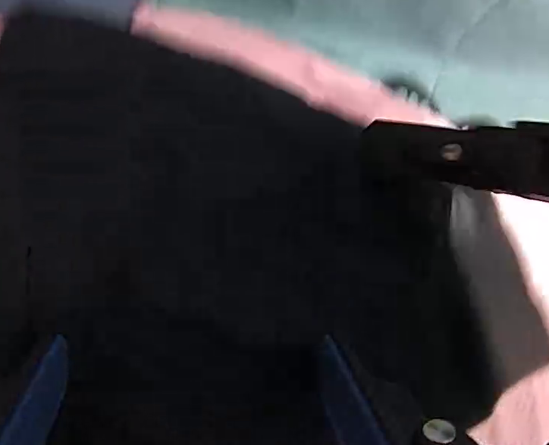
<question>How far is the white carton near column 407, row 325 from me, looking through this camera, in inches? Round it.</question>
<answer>I can't spot any white carton.</answer>
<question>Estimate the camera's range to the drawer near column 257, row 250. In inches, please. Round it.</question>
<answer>I can't see the drawer here.</answer>
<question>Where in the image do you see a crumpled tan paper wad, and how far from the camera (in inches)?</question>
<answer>I can't find the crumpled tan paper wad in this picture.</answer>
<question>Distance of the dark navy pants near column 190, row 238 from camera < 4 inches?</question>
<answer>no</answer>
